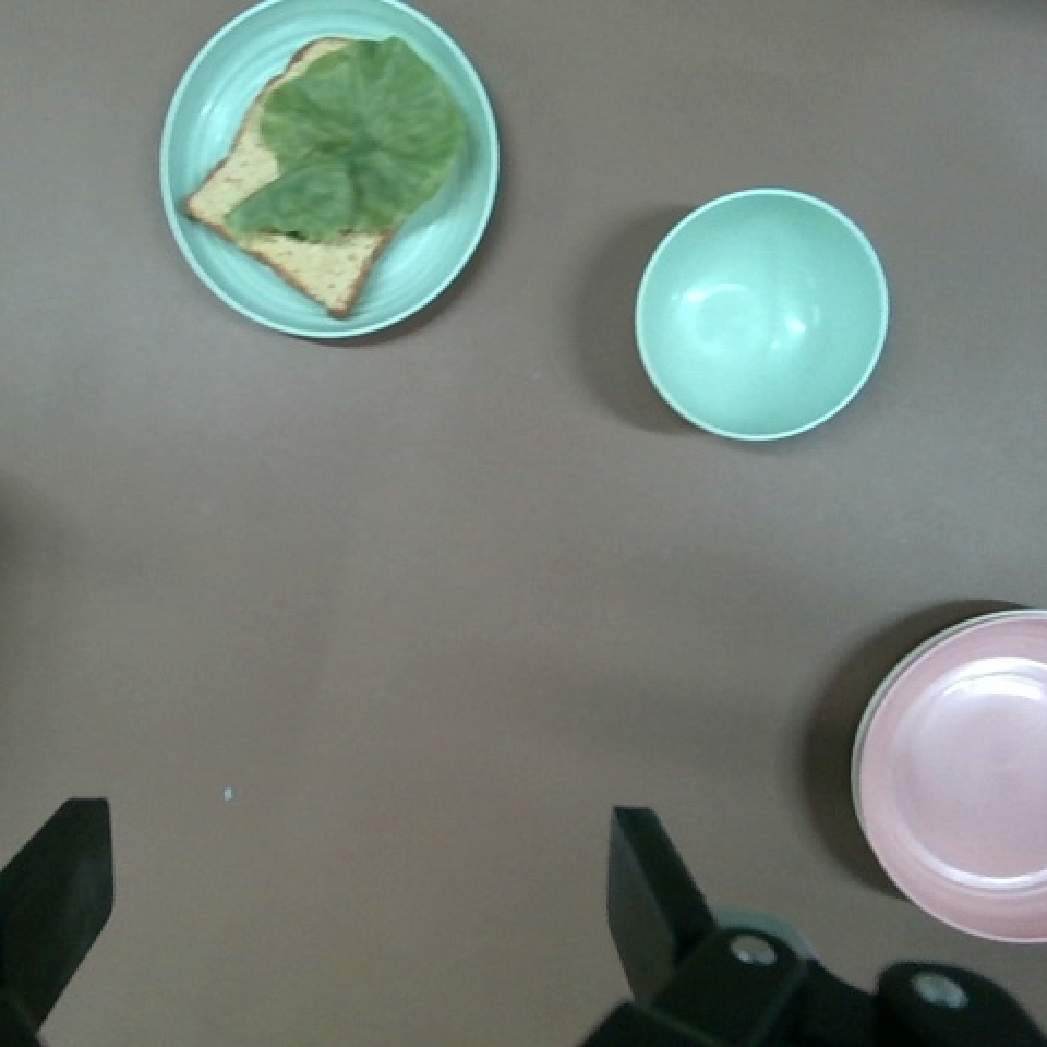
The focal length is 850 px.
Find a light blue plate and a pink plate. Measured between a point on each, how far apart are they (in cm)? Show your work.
Light blue plate: at (430, 251), depth ≈ 50.7 cm
Pink plate: at (982, 736), depth ≈ 50.9 cm
Gap in the image plane ≈ 44.5 cm
Depth gap = 50.9 − 50.7 = 0.2 cm
Total distance = √(gap in the image plane² + depth gap²) = √(44.5² + 0.2²) = 44.5 cm
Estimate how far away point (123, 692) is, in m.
0.56
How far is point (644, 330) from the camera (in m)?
0.47
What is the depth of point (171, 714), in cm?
56.0
